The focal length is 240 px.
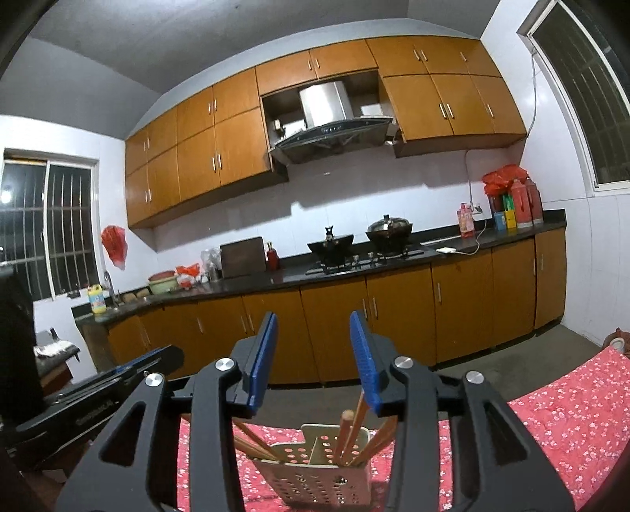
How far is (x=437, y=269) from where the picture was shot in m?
1.248

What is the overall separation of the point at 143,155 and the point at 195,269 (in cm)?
128.8

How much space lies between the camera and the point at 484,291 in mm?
1196

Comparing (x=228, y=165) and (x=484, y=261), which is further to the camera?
(x=228, y=165)

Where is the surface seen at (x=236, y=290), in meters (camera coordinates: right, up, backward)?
(-0.495, -0.221, -1.487)

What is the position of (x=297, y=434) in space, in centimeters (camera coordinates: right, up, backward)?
(-3.3, -34.6, -37.8)

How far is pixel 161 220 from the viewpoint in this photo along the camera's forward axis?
2.103 m

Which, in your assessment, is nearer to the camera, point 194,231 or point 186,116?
point 186,116

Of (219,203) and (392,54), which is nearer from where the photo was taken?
(392,54)

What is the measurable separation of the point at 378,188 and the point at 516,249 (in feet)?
3.720

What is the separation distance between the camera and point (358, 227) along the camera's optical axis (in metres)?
1.869

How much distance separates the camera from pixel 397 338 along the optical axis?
132.9 cm

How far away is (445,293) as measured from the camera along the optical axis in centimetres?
124.9

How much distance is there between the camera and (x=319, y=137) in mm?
1439

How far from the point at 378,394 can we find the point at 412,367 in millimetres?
15

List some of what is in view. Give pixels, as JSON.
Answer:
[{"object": "red cloth", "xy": [571, 414]}]

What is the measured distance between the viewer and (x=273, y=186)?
6.479 feet

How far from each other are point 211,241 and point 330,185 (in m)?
1.201
